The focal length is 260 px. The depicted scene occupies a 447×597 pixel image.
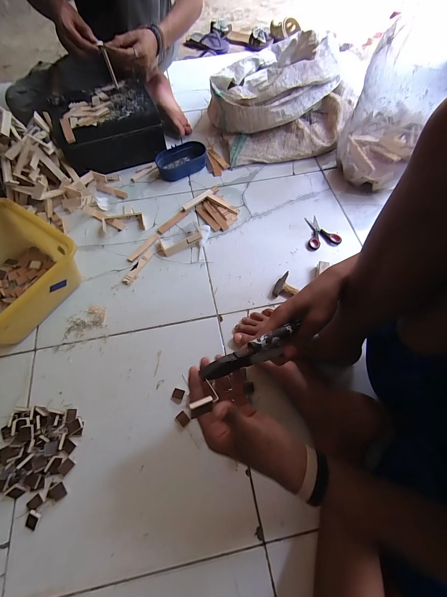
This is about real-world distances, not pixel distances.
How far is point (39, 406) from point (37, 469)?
10.6 centimetres

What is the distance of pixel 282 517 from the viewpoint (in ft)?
1.388

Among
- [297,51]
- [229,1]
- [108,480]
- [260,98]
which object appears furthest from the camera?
[229,1]

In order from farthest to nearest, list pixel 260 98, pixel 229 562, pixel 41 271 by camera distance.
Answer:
pixel 260 98
pixel 41 271
pixel 229 562

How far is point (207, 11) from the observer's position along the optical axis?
136.1cm

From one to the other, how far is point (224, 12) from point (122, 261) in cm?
167.0

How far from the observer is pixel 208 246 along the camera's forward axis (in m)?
0.662

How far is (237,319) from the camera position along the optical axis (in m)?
0.577

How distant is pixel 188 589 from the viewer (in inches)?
14.95

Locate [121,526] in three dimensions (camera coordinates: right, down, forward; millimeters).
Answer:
(-164, 367, 413)

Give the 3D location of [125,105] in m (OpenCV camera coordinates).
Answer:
(-0.268, -0.527, 0.703)

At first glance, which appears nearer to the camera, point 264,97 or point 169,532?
point 169,532

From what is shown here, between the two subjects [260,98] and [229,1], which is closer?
[260,98]

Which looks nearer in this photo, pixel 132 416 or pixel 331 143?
pixel 132 416

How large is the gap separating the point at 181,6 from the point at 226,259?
0.743m

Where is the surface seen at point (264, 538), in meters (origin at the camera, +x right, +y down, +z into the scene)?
(0.065, 0.382, 0.409)

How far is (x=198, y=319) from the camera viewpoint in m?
0.579

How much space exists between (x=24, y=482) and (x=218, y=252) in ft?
1.887

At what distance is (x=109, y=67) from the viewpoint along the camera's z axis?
0.724 meters

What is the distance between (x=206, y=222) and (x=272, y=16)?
1424 mm

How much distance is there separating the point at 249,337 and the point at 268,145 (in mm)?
614

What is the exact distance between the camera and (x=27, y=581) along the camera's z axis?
0.381m

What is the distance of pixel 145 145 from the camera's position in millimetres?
760
